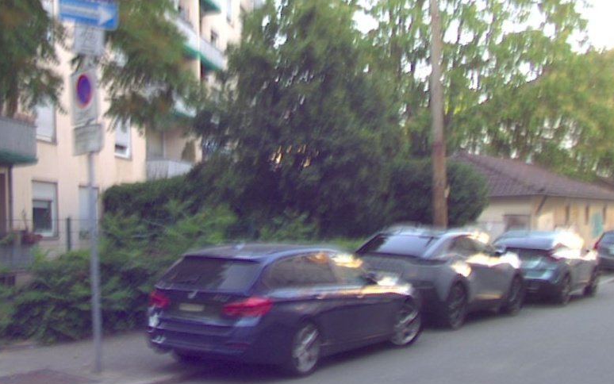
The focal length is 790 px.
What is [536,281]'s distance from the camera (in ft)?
56.4

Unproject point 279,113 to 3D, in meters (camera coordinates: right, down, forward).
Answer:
(-0.66, -1.72, 18.24)

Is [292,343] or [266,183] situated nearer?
[292,343]

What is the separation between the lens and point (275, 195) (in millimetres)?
20096

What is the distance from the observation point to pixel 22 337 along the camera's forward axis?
1017 centimetres

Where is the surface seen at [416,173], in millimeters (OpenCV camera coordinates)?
(2852, -458, 22066)

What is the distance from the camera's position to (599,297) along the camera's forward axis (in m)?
17.3

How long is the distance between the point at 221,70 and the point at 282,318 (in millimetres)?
10930

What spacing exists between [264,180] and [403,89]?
4.49m

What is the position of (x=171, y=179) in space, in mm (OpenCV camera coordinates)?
(-4399, -408, 25390)

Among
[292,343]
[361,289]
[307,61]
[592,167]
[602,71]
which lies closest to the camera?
[292,343]

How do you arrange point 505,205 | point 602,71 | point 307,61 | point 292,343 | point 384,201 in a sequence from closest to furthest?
point 292,343
point 307,61
point 384,201
point 505,205
point 602,71

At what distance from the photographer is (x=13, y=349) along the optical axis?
31.5 feet

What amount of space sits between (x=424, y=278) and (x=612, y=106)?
28969 millimetres

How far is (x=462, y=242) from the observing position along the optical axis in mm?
13706

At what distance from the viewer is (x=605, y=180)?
3779 cm

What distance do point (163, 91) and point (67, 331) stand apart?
537cm

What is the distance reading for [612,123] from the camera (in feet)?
128

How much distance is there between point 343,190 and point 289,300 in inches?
465

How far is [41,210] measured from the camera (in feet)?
76.5

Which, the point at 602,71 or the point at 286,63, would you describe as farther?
the point at 602,71

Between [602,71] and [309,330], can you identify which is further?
[602,71]

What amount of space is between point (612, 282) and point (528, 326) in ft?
31.7
